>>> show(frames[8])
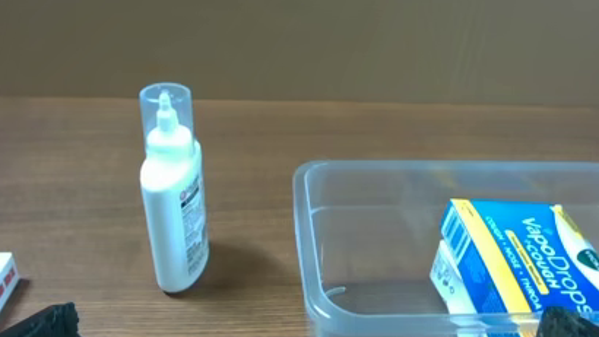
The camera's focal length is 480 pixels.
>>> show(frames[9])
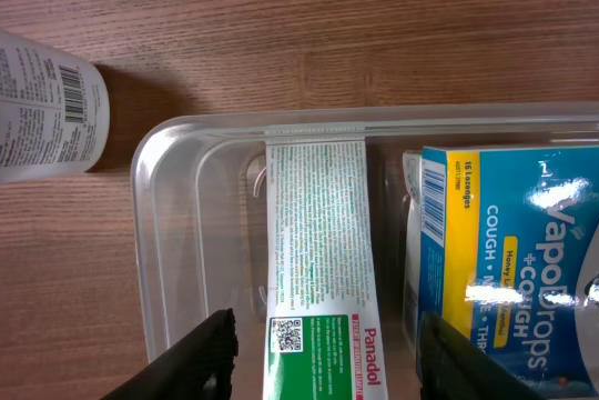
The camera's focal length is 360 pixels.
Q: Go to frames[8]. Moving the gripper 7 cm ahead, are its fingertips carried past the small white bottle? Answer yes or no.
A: no
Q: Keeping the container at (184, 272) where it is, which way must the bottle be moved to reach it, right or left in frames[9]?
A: right
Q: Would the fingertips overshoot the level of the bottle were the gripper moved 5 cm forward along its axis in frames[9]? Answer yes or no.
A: no
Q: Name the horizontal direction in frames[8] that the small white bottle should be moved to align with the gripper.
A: right
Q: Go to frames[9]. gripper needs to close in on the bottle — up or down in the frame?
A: up
